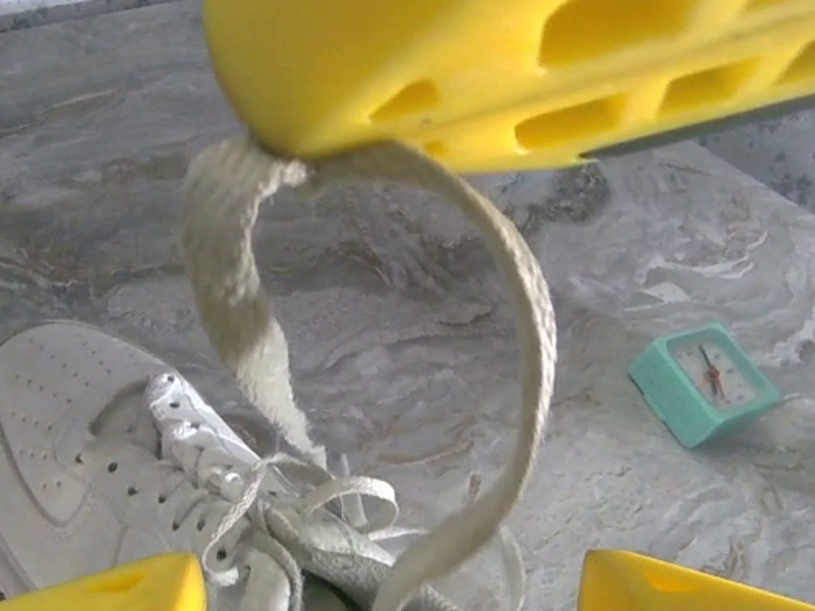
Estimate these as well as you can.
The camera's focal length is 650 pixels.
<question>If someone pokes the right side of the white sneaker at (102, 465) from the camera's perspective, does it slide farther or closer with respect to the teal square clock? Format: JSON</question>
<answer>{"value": "farther"}</answer>
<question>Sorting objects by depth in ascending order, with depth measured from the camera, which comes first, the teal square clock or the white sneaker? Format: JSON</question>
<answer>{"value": "the white sneaker"}</answer>
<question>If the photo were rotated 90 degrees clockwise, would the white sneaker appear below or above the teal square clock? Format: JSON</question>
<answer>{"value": "above"}</answer>
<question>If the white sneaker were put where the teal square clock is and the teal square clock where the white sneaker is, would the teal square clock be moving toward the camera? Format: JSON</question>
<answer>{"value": "yes"}</answer>
